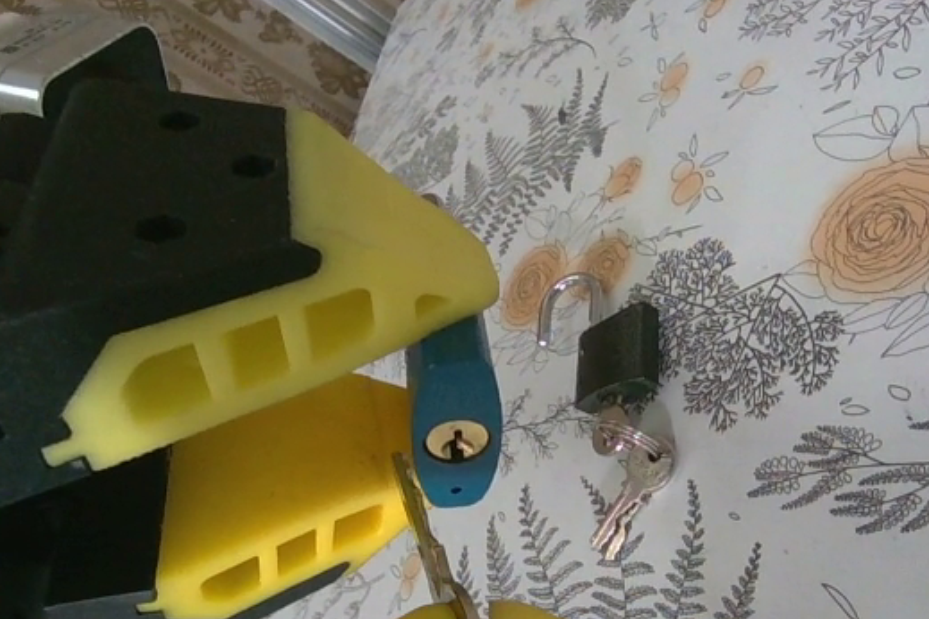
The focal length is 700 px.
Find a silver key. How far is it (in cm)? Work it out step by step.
Location: (648, 462)
Opposite edges: (611, 561), (657, 439)
Size in pixels = √((657 − 611)² + (561 − 439)²) = 130 px
Real size ≈ 4.0 cm
Depth = focal length × real size / size in pixels = 700 × 4.0 / 130 = 21.5 cm
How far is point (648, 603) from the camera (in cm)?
19.3
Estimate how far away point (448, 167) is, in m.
0.43
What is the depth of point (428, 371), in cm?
10.4
